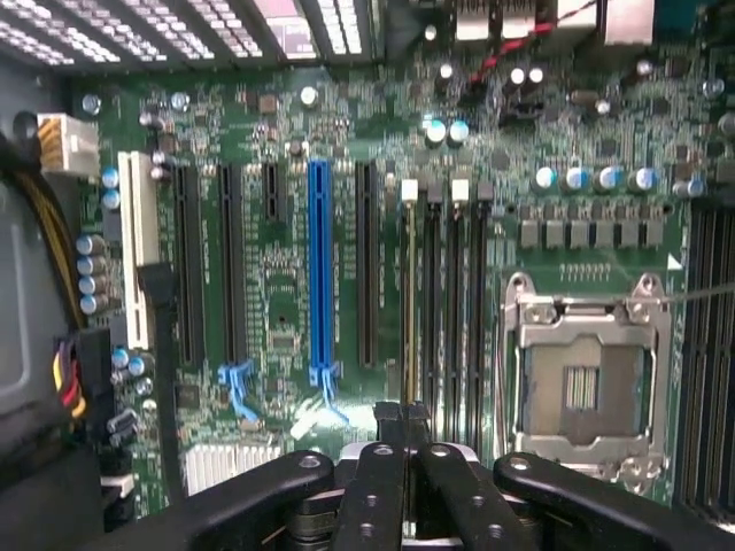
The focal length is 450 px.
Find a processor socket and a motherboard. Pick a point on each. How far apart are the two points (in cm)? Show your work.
Processor socket: pixel (586, 367), depth: about 20.1 cm
Motherboard: pixel (411, 232), depth: about 19.7 cm
Offset in the image plane: about 9.9 cm
Depth offset = 20.1 - 19.7 = 0.4 cm
Straight-line distance = sqrt(offset in the image plane^2 + depth offset^2) = sqrt(9.9^2 + 0.4^2) = 9.9 cm
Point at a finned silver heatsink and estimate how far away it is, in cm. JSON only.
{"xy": [213, 464], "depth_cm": 21.3}
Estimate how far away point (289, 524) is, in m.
0.094
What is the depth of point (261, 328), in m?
0.212
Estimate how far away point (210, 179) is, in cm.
20.7
